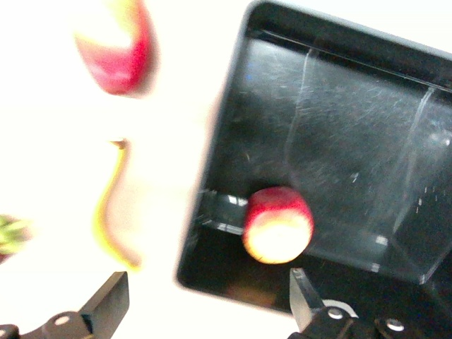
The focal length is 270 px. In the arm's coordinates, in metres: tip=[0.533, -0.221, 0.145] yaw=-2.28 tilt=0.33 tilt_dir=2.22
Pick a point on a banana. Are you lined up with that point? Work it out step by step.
Banana: at (102, 231)
Going straight down, the gripper lands at: (228, 172)
Error right in the image ~ -0.163 m
Error up in the image ~ -0.083 m
Image right, in the arm's axes = (cos(yaw), sin(yaw)) = (cos(-2.28), sin(-2.28)) = (-0.651, -0.759)
Image up, in the arm's axes = (-sin(yaw), cos(yaw)) = (0.759, -0.651)
Move = error right * image right + error up * image up = -0.163 * (-0.651, -0.759) + (-0.083) * (0.759, -0.651) = (0.043, 0.178) m
Goal = tip + move = (0.533, -0.221) + (0.043, 0.178) = (0.576, -0.043) m
Distance to move = sqrt(0.043**2 + 0.178**2) = 0.183 m
Lined up (within 0.02 m)? 0.183 >= 0.02, so no
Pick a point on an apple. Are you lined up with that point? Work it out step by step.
Apple: at (278, 229)
Going straight down, the gripper lands at: (228, 172)
Error right in the image ~ 0.050 m
Error up in the image ~ -0.027 m
Image right, in the arm's axes = (cos(yaw), sin(yaw)) = (cos(-2.28), sin(-2.28)) = (-0.651, -0.759)
Image up, in the arm's axes = (-sin(yaw), cos(yaw)) = (0.759, -0.651)
Move = error right * image right + error up * image up = 0.050 * (-0.651, -0.759) + (-0.027) * (0.759, -0.651) = (-0.053, -0.020) m
Goal = tip + move = (0.533, -0.221) + (-0.053, -0.020) = (0.480, -0.241) m
Distance to move = sqrt((-0.053)**2 + (-0.020)**2) = 0.057 m
Lined up (within 0.02 m)? 0.057 >= 0.02, so no
